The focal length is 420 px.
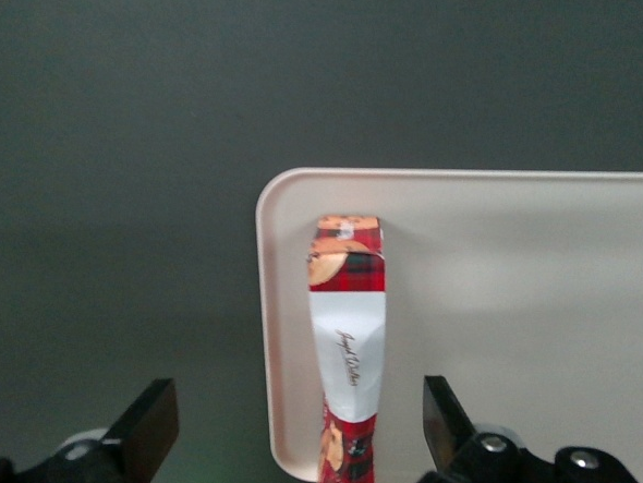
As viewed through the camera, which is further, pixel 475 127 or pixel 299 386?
pixel 299 386

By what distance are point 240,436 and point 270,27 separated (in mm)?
303

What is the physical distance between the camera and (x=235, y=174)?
0.276 metres

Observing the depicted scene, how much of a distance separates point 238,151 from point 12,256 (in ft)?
0.624

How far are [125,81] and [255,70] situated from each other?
82 millimetres

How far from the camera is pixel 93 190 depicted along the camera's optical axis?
0.288 metres

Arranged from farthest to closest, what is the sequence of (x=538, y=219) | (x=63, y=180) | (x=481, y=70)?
(x=63, y=180) → (x=538, y=219) → (x=481, y=70)

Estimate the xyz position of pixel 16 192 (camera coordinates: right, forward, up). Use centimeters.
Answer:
(-21.1, 29.4, 3.4)

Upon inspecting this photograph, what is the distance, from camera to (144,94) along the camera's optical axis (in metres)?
0.265

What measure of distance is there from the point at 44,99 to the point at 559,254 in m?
0.346

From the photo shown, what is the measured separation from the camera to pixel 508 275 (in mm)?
277

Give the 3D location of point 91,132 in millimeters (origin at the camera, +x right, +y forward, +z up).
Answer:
(-150, 275, 71)

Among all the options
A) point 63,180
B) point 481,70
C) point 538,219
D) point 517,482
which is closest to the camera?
point 517,482

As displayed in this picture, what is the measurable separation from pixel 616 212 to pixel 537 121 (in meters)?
0.077

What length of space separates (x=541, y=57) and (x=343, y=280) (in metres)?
0.173

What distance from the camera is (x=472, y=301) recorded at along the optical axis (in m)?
0.285

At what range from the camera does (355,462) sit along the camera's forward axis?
22.3 centimetres

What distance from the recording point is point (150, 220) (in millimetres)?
292

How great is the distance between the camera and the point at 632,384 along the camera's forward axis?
0.294 metres

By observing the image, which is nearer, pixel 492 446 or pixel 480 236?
pixel 492 446

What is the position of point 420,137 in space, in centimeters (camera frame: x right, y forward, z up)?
(6.0, 25.8, 6.3)

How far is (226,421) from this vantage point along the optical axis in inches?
13.47

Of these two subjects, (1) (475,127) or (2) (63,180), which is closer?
(1) (475,127)
